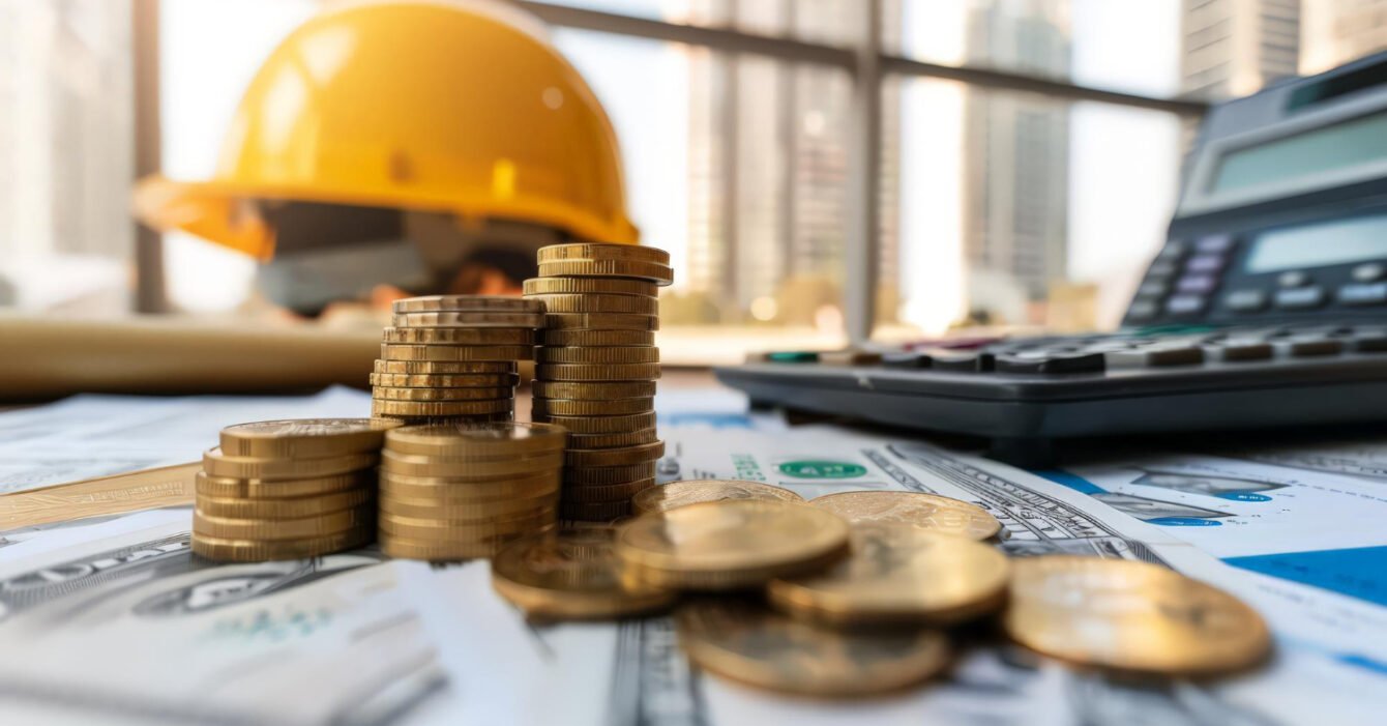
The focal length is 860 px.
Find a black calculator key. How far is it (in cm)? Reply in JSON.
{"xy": [1051, 363], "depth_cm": 13.8}
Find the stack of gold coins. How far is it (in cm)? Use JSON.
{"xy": [599, 370], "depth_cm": 12.5}
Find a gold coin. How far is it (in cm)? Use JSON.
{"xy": [804, 649], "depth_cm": 7.5}
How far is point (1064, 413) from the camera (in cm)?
13.8
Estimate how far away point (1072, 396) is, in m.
0.137
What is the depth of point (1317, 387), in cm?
15.7
